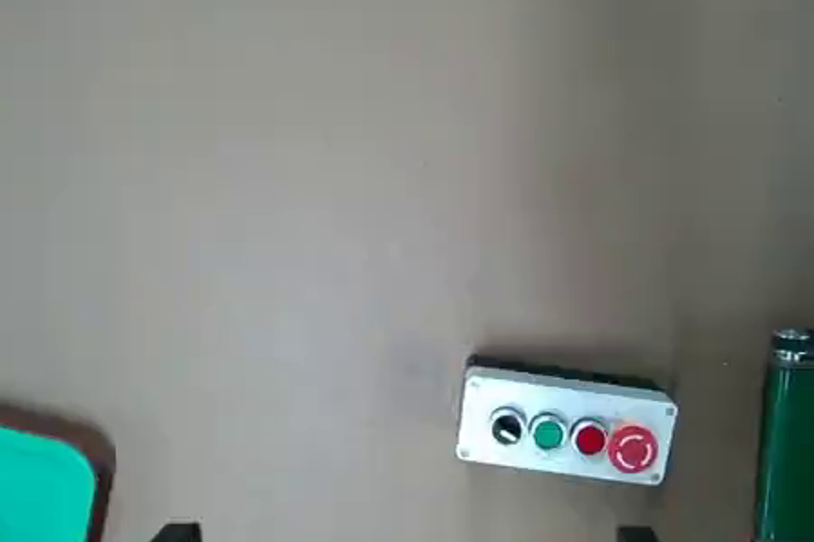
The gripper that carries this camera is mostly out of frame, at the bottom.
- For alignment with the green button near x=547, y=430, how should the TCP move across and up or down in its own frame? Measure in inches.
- 3.0 inches right, then 3.7 inches down
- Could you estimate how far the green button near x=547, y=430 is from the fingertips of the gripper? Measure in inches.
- roughly 16.1 inches
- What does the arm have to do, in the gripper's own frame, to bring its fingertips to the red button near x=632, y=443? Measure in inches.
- 5.6 inches right, then 4.1 inches down, then 15.1 inches forward
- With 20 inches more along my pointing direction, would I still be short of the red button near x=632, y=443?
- no
